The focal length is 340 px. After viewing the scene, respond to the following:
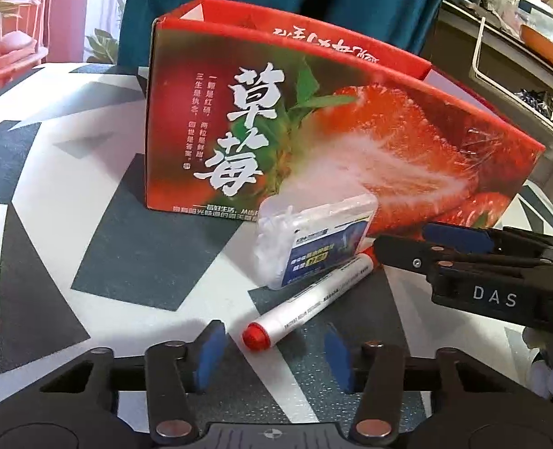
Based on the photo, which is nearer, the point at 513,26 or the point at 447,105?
the point at 447,105

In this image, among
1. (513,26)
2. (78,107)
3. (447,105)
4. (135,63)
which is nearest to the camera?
(447,105)

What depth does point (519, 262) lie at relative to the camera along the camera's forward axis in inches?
5.24

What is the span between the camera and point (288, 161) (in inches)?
8.19

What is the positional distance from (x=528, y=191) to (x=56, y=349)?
2.383 ft

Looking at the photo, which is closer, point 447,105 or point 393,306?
point 447,105

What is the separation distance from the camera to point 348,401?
0.154 metres

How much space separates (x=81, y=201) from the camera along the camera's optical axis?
21.3 centimetres

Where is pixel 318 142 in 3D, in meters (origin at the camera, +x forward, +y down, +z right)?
(0.200, -0.050, 0.025)

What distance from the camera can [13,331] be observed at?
5.07 inches

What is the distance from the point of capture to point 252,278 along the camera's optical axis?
201 mm

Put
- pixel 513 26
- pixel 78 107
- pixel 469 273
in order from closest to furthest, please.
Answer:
pixel 469 273 → pixel 78 107 → pixel 513 26

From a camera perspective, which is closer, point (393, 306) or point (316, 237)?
point (316, 237)

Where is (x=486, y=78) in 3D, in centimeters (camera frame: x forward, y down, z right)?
(48.6, -27.3, 38.0)

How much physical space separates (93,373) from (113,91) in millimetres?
384

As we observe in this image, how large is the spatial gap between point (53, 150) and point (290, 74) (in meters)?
0.220

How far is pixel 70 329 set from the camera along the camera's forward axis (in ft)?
0.467

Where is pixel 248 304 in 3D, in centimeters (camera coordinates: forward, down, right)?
(18.6, 4.5, -1.6)

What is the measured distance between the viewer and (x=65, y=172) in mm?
232

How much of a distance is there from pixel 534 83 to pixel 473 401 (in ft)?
2.553

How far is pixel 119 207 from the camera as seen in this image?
21.7 cm

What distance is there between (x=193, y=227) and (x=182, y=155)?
0.050 meters

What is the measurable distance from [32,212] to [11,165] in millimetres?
79
